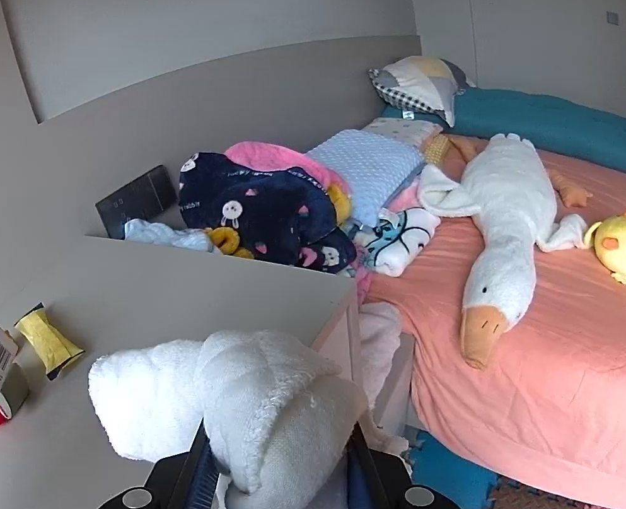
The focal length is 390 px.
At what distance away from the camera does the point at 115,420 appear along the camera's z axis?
0.385ft

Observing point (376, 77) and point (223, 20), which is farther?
point (376, 77)

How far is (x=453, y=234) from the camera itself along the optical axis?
3.022ft

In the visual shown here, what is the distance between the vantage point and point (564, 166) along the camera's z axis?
1.299 meters

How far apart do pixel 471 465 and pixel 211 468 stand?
102.7 centimetres

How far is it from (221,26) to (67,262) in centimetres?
66.2

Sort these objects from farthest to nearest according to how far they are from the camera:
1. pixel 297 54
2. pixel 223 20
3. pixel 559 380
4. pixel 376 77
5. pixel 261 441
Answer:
pixel 376 77 > pixel 297 54 > pixel 223 20 > pixel 559 380 > pixel 261 441

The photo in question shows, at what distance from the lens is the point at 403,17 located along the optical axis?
206.8cm

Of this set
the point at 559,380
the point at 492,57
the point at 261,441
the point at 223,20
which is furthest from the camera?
the point at 492,57

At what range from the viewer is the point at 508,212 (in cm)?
81.3

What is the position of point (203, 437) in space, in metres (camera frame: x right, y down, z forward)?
(-0.028, 0.047, 0.090)

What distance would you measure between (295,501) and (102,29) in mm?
768

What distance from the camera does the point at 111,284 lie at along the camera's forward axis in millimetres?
430

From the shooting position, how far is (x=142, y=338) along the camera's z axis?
1.101ft

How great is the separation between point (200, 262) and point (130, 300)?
3.60 inches

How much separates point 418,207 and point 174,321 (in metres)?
0.720

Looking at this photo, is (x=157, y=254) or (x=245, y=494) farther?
(x=157, y=254)

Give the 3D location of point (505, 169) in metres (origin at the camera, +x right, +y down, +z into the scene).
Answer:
(0.497, -0.237, 0.905)

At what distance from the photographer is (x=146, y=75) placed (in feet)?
2.165

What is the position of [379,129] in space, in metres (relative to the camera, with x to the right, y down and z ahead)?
(0.265, -0.497, 1.463)

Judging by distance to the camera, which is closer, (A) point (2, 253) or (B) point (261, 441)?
(B) point (261, 441)

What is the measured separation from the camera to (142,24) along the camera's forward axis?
0.620 metres

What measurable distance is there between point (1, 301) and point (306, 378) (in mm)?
601
